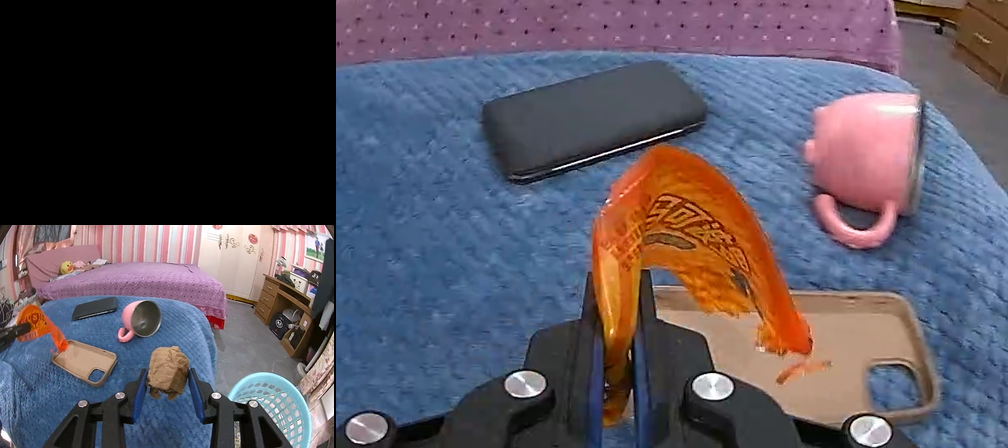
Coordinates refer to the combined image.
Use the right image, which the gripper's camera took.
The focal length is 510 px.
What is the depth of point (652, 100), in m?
0.374
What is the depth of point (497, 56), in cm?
43.4
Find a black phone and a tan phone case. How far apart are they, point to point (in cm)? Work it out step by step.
Black phone: at (593, 120), depth ≈ 35.4 cm
Tan phone case: at (865, 338), depth ≈ 22.3 cm
Offset across the image ≈ 18.4 cm
Depth offset = 35.4 − 22.3 = 13.1 cm
Total distance = √(offset across the image² + depth offset²) = √(18.4² + 13.1²) = 22.6 cm
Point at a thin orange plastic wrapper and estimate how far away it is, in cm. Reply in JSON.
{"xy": [692, 257], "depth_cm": 14.6}
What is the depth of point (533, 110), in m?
0.359
